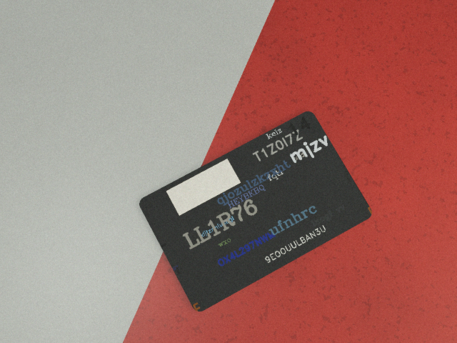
<question>Report the depth value at the card at pixel (254, 210). No need to be exact. Write numbers in words.</question>
<answer>Two hundred ninety millimetres.</answer>
<question>Please verify whether the lens is less than 200 millimetres from point (208, 73).</question>
<answer>No.</answer>
<question>Compute the depth of point (225, 202) in camera coordinates. No need to be exact. Write numbers in words.</question>
<answer>Two hundred ninety millimetres.</answer>
